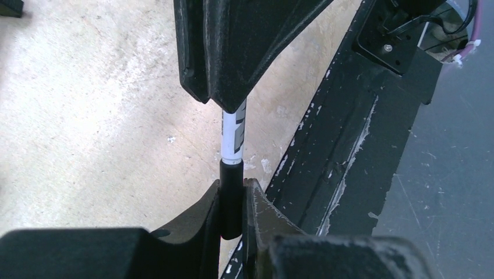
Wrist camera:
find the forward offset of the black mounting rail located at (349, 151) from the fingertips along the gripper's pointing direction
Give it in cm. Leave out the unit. 8
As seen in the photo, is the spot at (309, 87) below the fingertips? No
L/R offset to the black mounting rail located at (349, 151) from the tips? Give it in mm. right 109
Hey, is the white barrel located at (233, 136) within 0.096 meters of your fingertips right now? Yes
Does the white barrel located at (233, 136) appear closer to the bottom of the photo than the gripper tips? No
